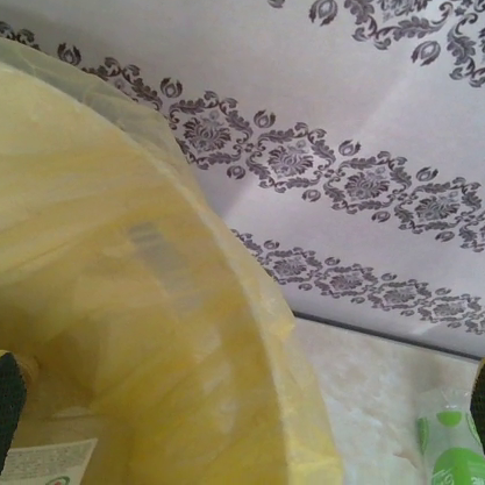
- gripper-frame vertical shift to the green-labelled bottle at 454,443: 30.0 cm down
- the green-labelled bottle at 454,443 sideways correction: 19.0 cm right
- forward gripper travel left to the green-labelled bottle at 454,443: 20.9 cm
